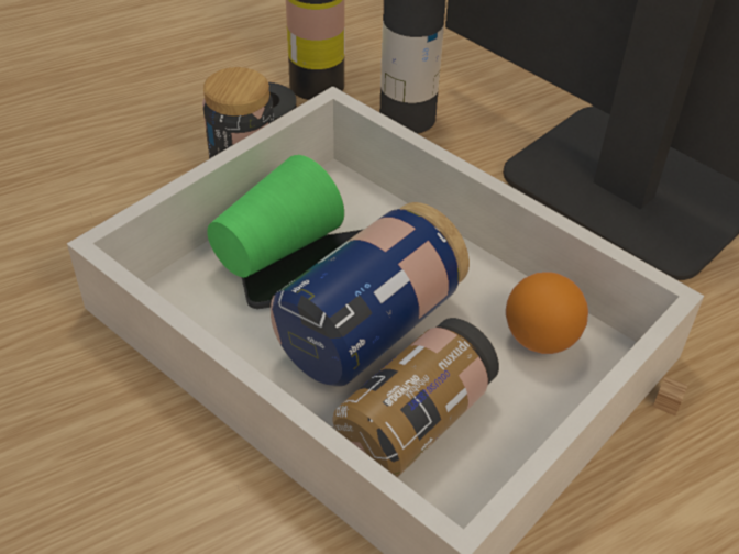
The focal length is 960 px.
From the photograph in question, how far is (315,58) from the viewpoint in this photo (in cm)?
99.5

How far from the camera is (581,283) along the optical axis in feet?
2.65

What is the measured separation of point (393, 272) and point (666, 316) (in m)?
0.21

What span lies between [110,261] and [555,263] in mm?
365

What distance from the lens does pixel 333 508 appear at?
683mm

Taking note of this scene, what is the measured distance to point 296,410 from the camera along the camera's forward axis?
2.156 ft

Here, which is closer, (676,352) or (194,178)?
(676,352)

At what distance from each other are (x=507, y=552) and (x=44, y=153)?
0.60m

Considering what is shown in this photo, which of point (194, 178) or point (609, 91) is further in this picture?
point (609, 91)

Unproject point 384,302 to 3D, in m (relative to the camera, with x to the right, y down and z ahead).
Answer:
(0.011, 0.019, 0.722)

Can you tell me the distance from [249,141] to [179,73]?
247mm

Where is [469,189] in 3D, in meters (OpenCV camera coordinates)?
(0.088, -0.077, 0.844)

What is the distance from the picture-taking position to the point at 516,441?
72.9cm

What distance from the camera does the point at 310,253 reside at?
855 mm

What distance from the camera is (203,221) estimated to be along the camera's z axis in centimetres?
85.7

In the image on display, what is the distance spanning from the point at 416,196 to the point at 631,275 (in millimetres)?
229

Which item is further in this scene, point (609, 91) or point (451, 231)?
point (609, 91)

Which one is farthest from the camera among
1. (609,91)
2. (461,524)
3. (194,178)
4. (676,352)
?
(609,91)

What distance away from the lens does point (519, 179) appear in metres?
0.93

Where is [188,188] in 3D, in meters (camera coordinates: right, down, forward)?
(-0.152, -0.075, 0.819)

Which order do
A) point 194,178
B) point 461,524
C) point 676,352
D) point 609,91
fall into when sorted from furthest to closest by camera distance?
point 609,91 > point 194,178 > point 676,352 > point 461,524

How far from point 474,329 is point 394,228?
10.4 cm

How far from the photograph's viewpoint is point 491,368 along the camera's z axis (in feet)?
2.37
